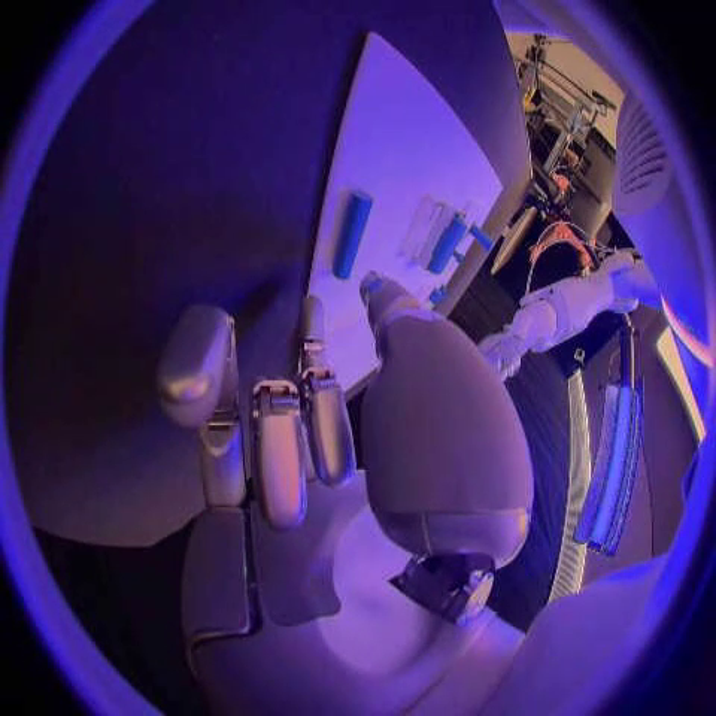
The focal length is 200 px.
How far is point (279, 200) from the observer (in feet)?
0.288

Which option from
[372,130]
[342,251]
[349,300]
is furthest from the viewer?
[349,300]

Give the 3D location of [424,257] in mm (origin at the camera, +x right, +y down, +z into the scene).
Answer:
(80, -90, 210)

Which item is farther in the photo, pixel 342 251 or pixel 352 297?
pixel 352 297

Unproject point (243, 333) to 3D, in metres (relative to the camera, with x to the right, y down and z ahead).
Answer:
(-0.075, -0.013, 0.126)

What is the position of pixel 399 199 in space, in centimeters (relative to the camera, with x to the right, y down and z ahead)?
(3.6, -10.1, 14.0)

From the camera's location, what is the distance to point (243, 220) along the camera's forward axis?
0.081 meters

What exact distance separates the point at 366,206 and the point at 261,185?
0.190 ft

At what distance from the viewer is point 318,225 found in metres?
0.114

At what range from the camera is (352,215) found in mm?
109

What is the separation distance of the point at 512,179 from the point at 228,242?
0.515 meters

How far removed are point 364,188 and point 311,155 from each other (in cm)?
4.4

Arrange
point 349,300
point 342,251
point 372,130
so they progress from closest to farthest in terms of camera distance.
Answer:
point 372,130
point 342,251
point 349,300

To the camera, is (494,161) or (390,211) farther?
(494,161)

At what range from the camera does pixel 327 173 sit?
9.5 centimetres

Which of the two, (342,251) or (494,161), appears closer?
(342,251)

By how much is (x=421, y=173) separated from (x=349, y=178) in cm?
7.5

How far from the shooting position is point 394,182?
126mm

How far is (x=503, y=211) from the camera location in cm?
38.2

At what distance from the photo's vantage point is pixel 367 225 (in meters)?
0.140

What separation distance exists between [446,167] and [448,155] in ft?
0.036

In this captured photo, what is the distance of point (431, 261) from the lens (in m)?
0.216

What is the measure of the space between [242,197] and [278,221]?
0.080 ft
